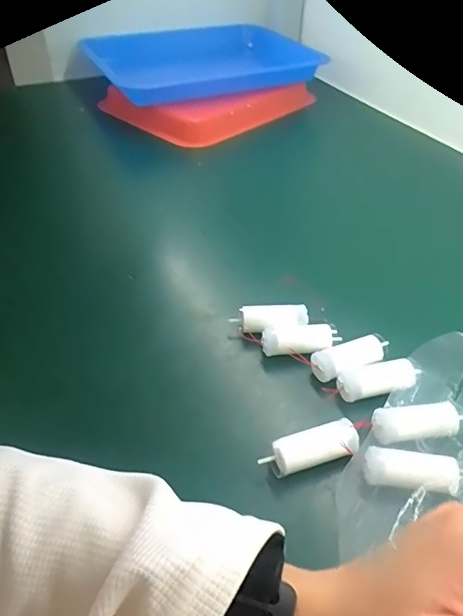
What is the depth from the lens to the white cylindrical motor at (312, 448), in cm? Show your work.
Opposite edges: (257, 462), (368, 426)
Physical size parallel to the image plane ≈ 6.9 cm
Size in the image = √((368 - 257)² + (462 - 426)²) = 117 px
Focal length ≈ 490 px
Depth = focal length × physical size / size in the image = 490 × 6.9 / 117 = 28.9 cm
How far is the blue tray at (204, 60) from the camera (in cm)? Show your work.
Opposite edges: (103, 74), (325, 55)
Physical size parallel to the image plane ≈ 36.7 cm
Size in the image = √((325 - 103)² + (74 - 55)²) = 223 px
Depth = focal length × physical size / size in the image = 490 × 36.7 / 223 = 80.6 cm
